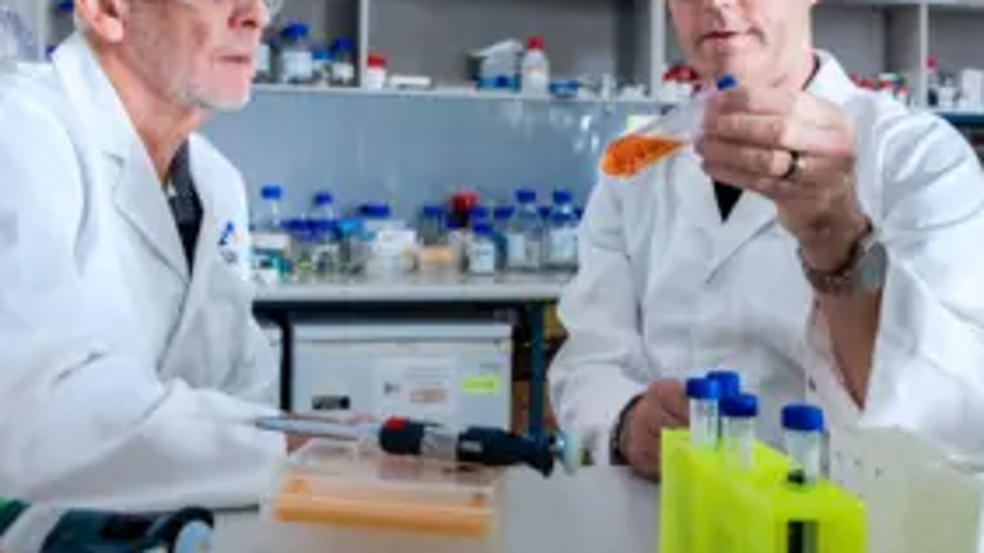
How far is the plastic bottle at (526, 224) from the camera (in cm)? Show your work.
Edge pixels: (524, 188), (523, 271)
Physical size ≈ 30.6 cm
Apparent size = √((524 − 523)² + (271 − 188)²) = 83 px
Focal length ≈ 1140 px
Depth = focal length × physical size ÷ apparent size = 1140 × 30.6 ÷ 83 = 420.3 cm
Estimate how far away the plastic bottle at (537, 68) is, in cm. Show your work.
Edge pixels: (535, 36), (535, 94)
Physical size ≈ 21.2 cm
Apparent size = 94 − 36 = 58 px
Depth = focal length × physical size ÷ apparent size = 1140 × 21.2 ÷ 58 = 416.7 cm
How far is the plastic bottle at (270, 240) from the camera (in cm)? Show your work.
Edge pixels: (268, 184), (273, 283)
Physical size ≈ 33.9 cm
Apparent size = √((273 − 268)² + (283 − 184)²) = 99 px
Depth = focal length × physical size ÷ apparent size = 1140 × 33.9 ÷ 99 = 390.4 cm
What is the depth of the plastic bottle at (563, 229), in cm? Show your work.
Edge pixels: (564, 190), (560, 269)
Physical size ≈ 29.1 cm
Apparent size = √((564 − 560)² + (269 − 190)²) = 79 px
Depth = focal length × physical size ÷ apparent size = 1140 × 29.1 ÷ 79 = 419.9 cm
